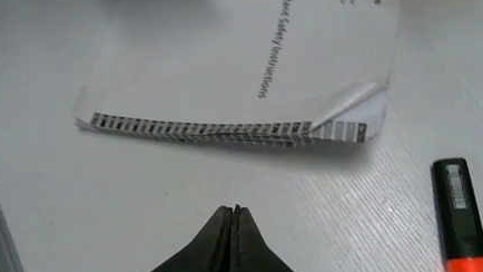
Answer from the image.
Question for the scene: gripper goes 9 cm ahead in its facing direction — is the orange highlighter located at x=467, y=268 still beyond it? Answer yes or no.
no
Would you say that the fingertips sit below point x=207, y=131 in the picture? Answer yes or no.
yes
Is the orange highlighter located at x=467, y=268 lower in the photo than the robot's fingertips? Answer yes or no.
yes
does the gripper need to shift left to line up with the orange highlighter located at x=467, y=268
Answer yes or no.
no
